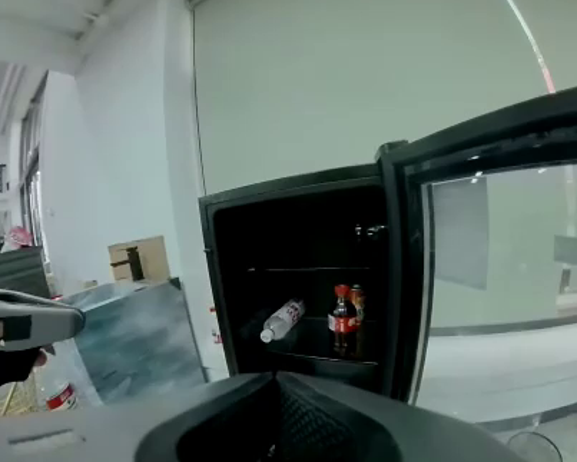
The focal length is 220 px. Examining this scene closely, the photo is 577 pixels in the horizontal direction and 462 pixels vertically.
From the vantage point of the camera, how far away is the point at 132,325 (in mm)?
642

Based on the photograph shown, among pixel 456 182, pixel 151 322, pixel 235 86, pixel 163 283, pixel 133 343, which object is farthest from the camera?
pixel 235 86

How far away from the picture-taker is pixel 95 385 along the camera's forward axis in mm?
442

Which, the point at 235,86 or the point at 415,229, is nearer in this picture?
the point at 415,229

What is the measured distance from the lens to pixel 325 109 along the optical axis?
0.88m

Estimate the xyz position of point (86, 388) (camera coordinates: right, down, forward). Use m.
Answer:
(-0.778, 0.571, 0.491)

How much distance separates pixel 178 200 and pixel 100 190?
0.72 meters

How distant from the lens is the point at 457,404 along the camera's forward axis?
1.854ft

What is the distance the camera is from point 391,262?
26.6 centimetres

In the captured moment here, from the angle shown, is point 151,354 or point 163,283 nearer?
point 151,354

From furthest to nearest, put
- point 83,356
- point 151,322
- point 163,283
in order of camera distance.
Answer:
point 163,283, point 151,322, point 83,356

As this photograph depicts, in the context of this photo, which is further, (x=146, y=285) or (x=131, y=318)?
(x=146, y=285)

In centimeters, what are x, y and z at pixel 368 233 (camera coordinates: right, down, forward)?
(13.9, 0.3, 37.0)

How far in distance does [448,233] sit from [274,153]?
0.86 metres

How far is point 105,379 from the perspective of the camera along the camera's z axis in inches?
18.95

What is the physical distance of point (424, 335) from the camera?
0.25 meters

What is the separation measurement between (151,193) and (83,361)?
79.2 cm

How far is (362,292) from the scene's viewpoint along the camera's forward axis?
58.9 cm

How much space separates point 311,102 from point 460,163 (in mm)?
866

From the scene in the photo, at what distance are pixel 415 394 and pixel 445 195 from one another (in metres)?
0.29

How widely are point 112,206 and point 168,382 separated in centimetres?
105.7

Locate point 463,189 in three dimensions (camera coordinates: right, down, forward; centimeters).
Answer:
(18.4, -5.0, 19.9)

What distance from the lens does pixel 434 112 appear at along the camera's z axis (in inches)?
28.84
